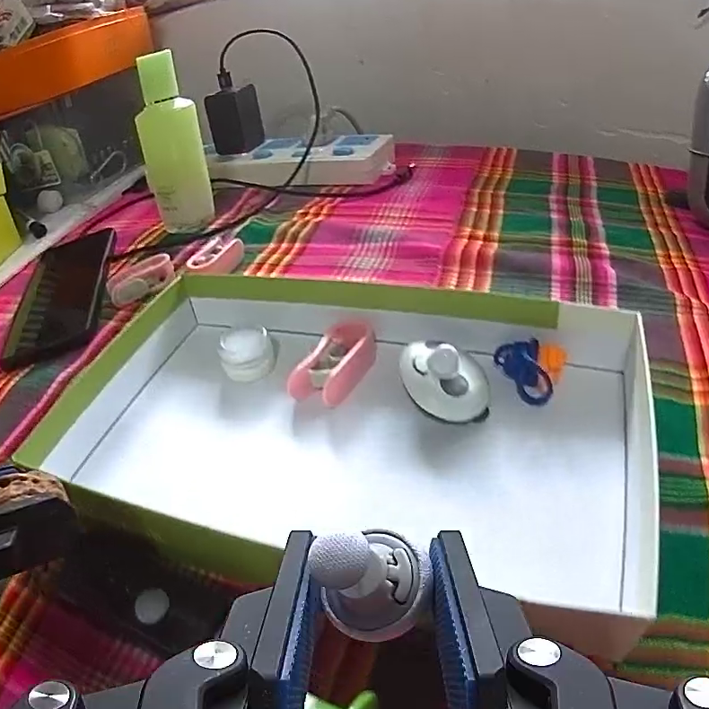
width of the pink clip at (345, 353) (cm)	2.7
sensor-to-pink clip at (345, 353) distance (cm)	26.0
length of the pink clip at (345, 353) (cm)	4.4
